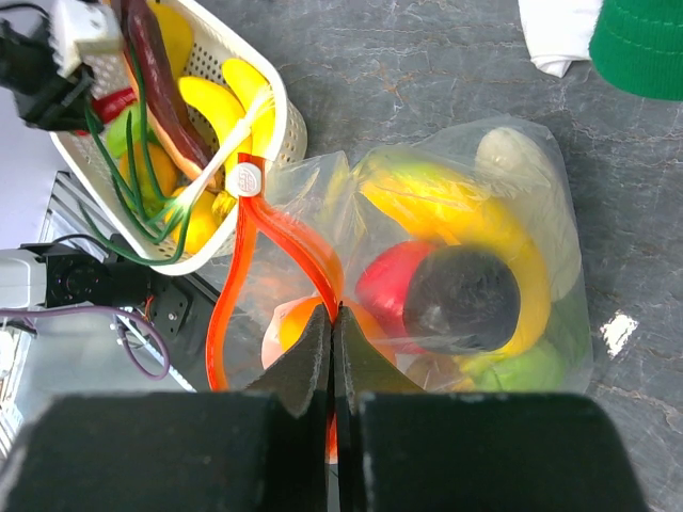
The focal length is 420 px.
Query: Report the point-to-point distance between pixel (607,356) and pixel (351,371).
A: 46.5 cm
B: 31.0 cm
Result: B: 31.0 cm
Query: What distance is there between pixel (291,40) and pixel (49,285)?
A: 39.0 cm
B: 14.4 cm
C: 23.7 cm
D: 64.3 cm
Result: A: 39.0 cm
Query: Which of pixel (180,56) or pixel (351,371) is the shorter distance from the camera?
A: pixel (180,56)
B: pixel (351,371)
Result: B: pixel (351,371)
